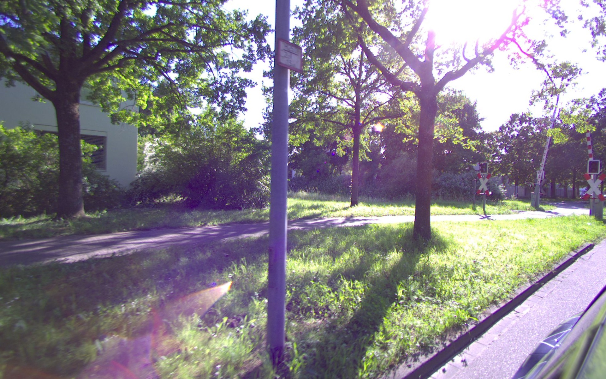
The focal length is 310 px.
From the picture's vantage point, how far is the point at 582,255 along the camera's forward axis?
696cm

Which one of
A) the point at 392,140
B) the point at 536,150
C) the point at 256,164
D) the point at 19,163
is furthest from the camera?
the point at 536,150

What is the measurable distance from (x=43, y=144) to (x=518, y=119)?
56243 mm

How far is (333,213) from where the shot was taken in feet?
43.0

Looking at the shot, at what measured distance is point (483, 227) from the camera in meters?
9.77

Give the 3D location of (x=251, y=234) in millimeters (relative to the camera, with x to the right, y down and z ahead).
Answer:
(-1179, 1148, 7768)

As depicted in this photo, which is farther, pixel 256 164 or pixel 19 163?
pixel 256 164

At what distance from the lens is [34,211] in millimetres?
11288

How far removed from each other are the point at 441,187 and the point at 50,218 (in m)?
31.9

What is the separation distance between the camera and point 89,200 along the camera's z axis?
13.0 metres

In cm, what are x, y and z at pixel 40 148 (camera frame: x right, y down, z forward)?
(-968, -134, 1172)

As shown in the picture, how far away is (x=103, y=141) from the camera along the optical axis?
54.5 ft

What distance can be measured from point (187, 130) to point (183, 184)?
2766 mm

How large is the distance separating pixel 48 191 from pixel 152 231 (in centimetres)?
504

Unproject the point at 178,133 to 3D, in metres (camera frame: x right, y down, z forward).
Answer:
(-6.64, -2.77, 17.28)

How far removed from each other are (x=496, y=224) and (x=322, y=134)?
12990 mm

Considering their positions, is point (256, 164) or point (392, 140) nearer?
point (256, 164)

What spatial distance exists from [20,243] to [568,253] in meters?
11.4

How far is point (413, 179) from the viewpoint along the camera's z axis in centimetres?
3433

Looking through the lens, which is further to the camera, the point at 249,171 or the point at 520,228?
the point at 249,171

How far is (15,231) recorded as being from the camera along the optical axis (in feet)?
23.2

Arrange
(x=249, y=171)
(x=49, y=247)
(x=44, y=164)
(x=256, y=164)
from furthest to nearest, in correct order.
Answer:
(x=249, y=171) → (x=256, y=164) → (x=44, y=164) → (x=49, y=247)

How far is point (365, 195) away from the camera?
32.9m
